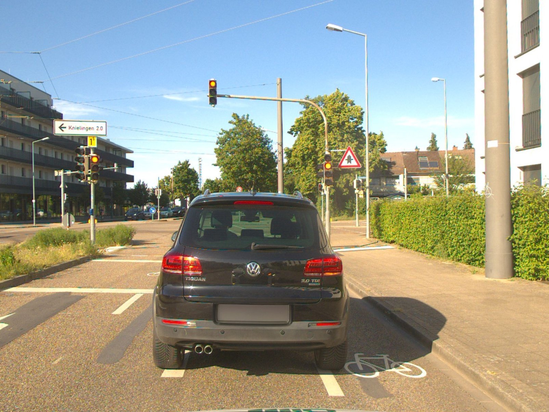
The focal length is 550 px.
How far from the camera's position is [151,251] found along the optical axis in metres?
18.9

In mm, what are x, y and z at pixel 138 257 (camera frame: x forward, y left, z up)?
(16532, 4083, -1475)

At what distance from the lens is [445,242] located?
14.7 m

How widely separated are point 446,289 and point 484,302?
4.23 feet

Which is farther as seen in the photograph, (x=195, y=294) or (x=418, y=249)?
(x=418, y=249)

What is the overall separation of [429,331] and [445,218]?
8514mm

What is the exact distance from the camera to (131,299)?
9.10 metres

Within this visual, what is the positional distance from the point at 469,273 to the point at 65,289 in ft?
26.5

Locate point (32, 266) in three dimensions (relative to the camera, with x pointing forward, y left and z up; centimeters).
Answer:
(1190, 524, -125)

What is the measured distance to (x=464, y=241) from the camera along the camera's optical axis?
13.4 meters

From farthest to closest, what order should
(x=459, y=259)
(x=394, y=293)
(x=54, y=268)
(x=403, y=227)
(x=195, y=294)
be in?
(x=403, y=227), (x=459, y=259), (x=54, y=268), (x=394, y=293), (x=195, y=294)

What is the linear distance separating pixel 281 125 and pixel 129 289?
140 feet

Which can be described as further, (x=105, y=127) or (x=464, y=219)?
(x=105, y=127)

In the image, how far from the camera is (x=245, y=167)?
67354mm

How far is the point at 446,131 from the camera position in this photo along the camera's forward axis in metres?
31.8

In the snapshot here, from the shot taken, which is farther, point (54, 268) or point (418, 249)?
point (418, 249)

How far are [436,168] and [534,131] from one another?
56.7m

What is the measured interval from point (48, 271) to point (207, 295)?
8801 mm

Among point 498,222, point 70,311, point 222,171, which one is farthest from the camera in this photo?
point 222,171

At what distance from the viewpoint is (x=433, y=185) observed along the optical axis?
6337 centimetres

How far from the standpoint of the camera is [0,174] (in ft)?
199

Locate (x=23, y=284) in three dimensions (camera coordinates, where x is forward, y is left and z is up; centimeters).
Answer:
(1057, 483, -144)

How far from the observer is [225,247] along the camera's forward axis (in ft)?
15.5
